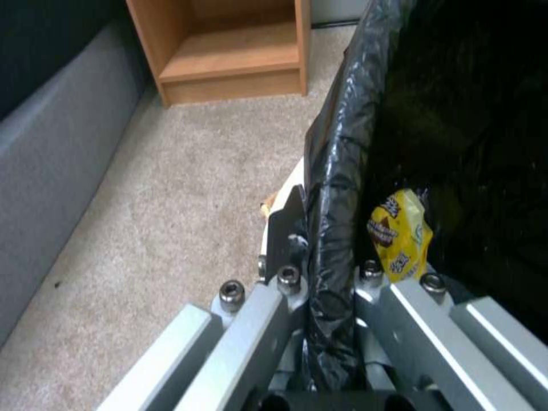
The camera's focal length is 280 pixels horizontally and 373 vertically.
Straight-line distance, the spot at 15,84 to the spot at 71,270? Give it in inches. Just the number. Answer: 9.6
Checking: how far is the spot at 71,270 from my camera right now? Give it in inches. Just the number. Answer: 19.6
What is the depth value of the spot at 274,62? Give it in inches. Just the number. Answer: 26.3
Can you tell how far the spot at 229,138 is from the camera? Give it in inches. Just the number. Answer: 25.2
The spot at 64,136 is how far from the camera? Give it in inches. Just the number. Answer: 20.4
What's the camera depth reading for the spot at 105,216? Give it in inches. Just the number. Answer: 22.2
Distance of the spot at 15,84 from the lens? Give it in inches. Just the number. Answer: 17.5
